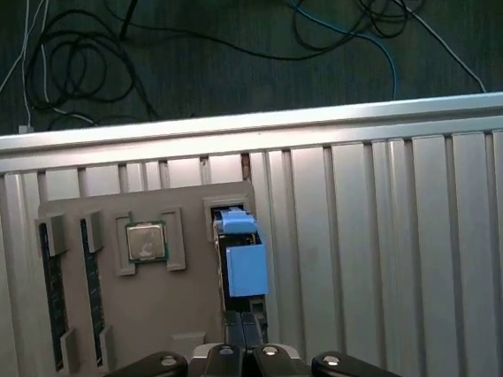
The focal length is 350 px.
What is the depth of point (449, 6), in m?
1.147
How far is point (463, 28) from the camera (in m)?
1.149
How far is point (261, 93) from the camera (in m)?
1.158
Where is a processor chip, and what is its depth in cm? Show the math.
Pixel: (146, 238)
Opposite edges: (144, 223), (148, 260)
Span in the image = √((148 − 144)² + (260 − 223)²) = 37 px
Physical span ≈ 3.4 cm
Distance = focal length × physical span ÷ span in the image = 350 × 3.4 ÷ 37 = 32.2 cm
